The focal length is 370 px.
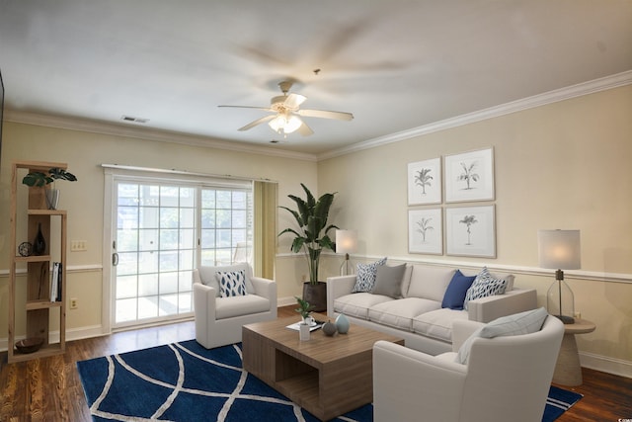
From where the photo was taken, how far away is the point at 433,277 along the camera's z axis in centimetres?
434

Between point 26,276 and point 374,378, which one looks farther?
point 26,276

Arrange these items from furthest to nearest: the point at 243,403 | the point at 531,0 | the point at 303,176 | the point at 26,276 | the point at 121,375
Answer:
the point at 303,176
the point at 26,276
the point at 121,375
the point at 243,403
the point at 531,0

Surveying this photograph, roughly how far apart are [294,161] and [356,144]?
1195mm

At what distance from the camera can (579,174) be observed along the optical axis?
11.6ft

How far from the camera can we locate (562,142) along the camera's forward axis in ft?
12.0

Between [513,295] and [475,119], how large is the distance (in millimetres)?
2057

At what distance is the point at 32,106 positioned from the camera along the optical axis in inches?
155

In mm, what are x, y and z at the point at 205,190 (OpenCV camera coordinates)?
(-1656, -312, 5586)

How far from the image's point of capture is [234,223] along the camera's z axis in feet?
19.2

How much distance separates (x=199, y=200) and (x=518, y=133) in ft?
13.9

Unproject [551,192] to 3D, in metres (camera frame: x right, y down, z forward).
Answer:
(2.35, -0.19, 3.71)

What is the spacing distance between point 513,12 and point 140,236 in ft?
15.6

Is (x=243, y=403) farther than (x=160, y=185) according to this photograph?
No

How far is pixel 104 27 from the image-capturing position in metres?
2.41

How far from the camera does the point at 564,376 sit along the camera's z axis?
3.13 m

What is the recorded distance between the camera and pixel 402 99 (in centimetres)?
382

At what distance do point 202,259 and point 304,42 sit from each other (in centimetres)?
382

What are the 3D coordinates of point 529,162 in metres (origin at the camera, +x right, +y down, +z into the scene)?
(2.23, -0.50, 3.87)

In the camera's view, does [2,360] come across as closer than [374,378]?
No

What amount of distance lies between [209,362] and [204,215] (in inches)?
97.0

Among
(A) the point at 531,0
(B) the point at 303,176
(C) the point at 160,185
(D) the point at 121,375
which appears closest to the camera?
(A) the point at 531,0

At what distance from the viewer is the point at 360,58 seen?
2889mm
